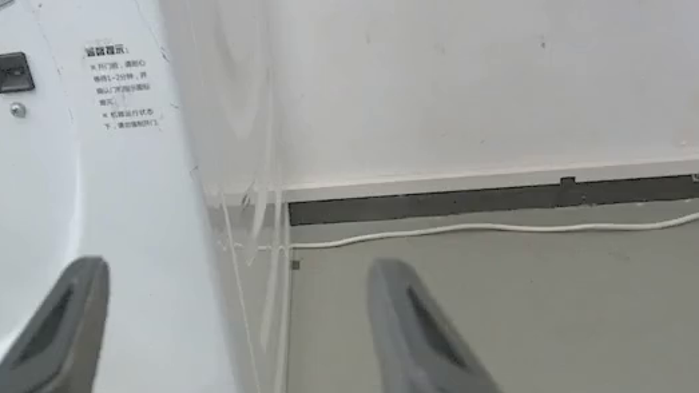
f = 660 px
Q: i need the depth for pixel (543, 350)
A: Approximately 794 mm
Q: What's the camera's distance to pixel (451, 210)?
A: Approximately 991 mm
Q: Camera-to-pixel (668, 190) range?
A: Approximately 993 mm
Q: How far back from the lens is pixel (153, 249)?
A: Approximately 379 mm
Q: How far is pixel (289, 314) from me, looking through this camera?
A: Approximately 839 mm
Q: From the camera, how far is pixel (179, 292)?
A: Approximately 398 mm
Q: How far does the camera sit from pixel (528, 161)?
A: Approximately 970 mm
